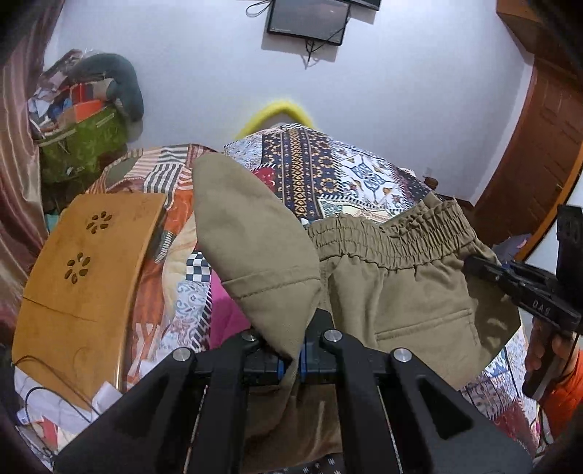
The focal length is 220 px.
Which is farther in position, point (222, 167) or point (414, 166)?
point (414, 166)

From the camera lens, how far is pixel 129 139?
42.67 inches

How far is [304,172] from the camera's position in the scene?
0.485 metres

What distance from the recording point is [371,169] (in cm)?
58.4

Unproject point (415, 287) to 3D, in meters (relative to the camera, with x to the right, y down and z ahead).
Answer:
(0.106, 0.045, 0.168)

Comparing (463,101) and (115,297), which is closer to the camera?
(115,297)

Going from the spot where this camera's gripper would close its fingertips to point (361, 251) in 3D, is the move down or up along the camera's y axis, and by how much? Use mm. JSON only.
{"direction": "up", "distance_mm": 22}

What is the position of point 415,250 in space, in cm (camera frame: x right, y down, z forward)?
(12.0, 1.5, 19.5)

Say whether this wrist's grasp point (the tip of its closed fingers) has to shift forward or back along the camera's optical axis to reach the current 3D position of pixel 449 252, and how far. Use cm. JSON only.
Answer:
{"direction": "forward", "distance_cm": 5.3}

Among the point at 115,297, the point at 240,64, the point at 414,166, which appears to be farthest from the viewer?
the point at 414,166

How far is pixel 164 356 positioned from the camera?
193 millimetres

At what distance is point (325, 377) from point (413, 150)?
178.9cm

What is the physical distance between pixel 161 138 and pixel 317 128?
99.6 centimetres

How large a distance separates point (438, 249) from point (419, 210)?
5.0 cm

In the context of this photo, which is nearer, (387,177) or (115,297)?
(115,297)

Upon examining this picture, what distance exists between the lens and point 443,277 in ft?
0.559

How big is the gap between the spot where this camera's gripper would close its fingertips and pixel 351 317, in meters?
0.042

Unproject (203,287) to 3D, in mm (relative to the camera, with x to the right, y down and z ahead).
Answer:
(-125, 75, 293)

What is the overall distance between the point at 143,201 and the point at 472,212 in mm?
2683

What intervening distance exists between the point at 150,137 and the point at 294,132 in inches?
43.79

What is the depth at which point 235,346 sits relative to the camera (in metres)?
0.073

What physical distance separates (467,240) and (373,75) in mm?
1328

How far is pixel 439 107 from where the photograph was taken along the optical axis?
46.20 inches

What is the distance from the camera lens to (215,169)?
0.090m

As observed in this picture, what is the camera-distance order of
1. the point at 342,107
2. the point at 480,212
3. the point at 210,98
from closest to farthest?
the point at 210,98 < the point at 342,107 < the point at 480,212

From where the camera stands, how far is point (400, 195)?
0.546 m

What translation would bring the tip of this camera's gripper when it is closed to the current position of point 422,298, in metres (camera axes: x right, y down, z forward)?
(0.109, 0.018, 0.029)
